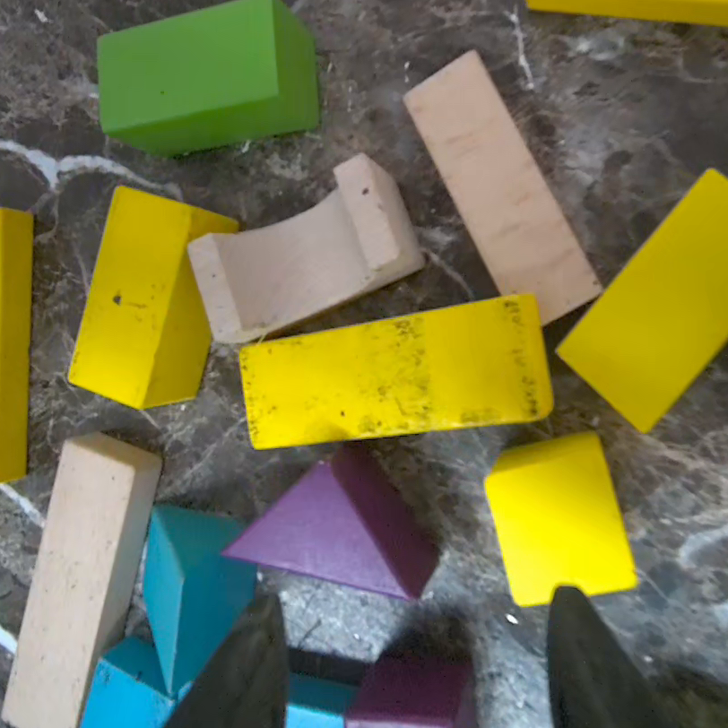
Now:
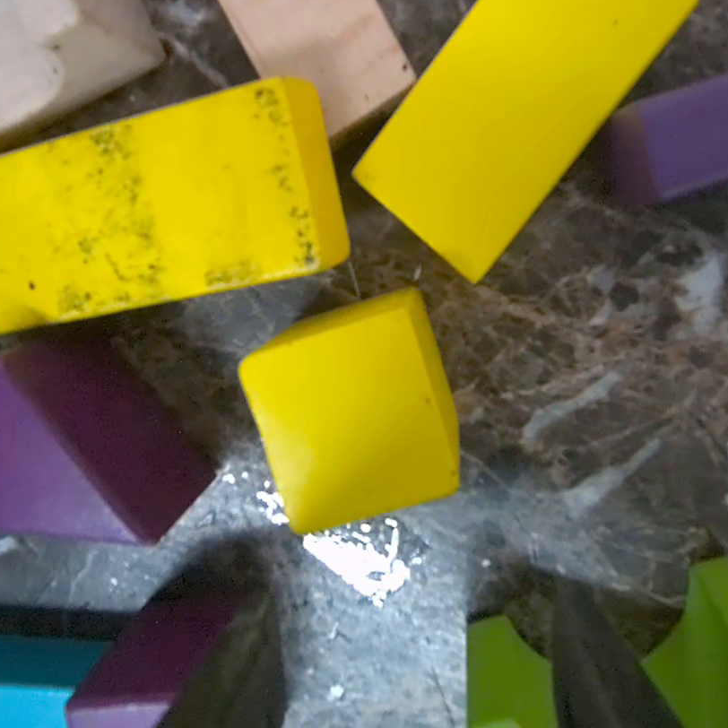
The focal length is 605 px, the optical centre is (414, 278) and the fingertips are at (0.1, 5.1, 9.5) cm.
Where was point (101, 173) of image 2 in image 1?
[398, 345]
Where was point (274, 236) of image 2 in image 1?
[510, 394]
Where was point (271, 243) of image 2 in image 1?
[508, 398]
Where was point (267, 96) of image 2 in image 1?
[512, 306]
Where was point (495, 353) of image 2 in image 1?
[655, 487]
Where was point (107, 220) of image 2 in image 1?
[398, 375]
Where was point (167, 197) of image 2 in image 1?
[440, 364]
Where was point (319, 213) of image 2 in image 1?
[541, 382]
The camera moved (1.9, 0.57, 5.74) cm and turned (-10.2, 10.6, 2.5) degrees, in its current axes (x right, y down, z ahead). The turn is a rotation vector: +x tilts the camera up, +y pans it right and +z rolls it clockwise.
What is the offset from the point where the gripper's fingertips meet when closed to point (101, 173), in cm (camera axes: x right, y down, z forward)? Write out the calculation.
Same point in image 1: (398, 345)
Lens distortion: small
Corrected for the turn = (398, 345) rotated by (10.2, -10.6, -2.5) degrees = (285, 240)
Shift in x = 285 - 101 = 184 px
Pixels from centre = 285 - 414 = -129 px
Depth = (focal length × move right - pixels from centre × move ahead) / shift = (605 × 1.9 - (-129) × 5.74) / 184 = (1149.5 - (-740.46)) / 184 = 1889.96 / 184 = 10.3 cm
Right of the camera = (x - centre x) × depth / focal length = (101 - 414) × 10.3 / 605 = -5.3 cm
Down from the camera = (y - centre y) × depth / focal length = (173 - 278) × 10.3 / 605 = -1.8 cm
Offset = (right, down, depth) - fingertips = (-5.3, -1.8, 10.3) - (0.1, 5.1, 9.5) = (-5.4, -6.9, 0.8) cm
Between the fingers? no
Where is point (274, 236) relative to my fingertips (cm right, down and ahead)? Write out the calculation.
Same point in image 1: (510, 394)
Lens distortion: small
Corrected for the turn = (510, 394) rotated by (10.2, -10.6, -2.5) degrees = (399, 282)
Shift in x = 399 - 274 = 125 px
Pixels from centre = 399 - 414 = -15 px
Depth = (focal length × move right - pixels from centre × move ahead) / shift = (605 × 1.9 - (-15) × 5.74) / 125 = (1149.5 - (-86.1)) / 125 = 1235.6 / 125 = 9.9 cm
Right of the camera = (x - centre x) × depth / focal length = (274 - 414) × 9.9 / 605 = -2.3 cm
Down from the camera = (y - centre y) × depth / focal length = (236 - 278) × 9.9 / 605 = -0.7 cm
Offset = (right, down, depth) - fingertips = (-2.3, -0.7, 9.9) - (0.1, 5.1, 9.5) = (-2.4, -5.8, 0.4) cm
Between the fingers? no
